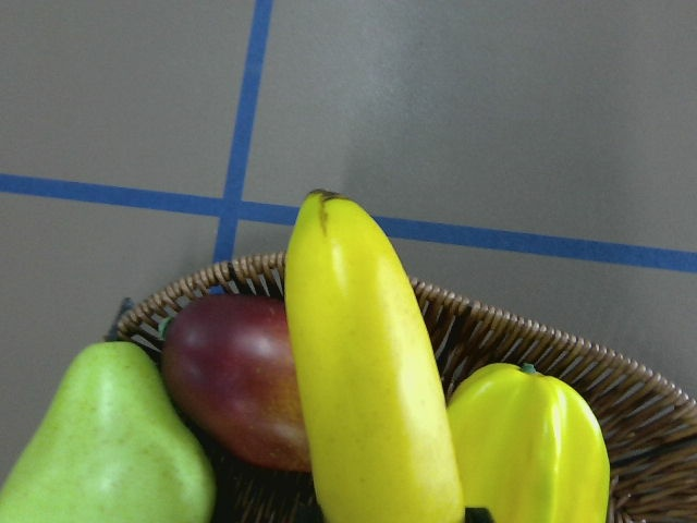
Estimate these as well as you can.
So how far away from us is point (17, 87) in this picture? Answer in cm. -> approx. 28.8 cm
Camera-to-point (422, 421) range? Answer in cm. -> approx. 12.6 cm
Point (155, 142) is how far from the camera? Answer in cm. -> approx. 27.7 cm
Depth reading at point (167, 234)? Answer in cm. -> approx. 26.9 cm
Seen from the camera, which is farther off, point (229, 80) or point (534, 502)? -> point (229, 80)
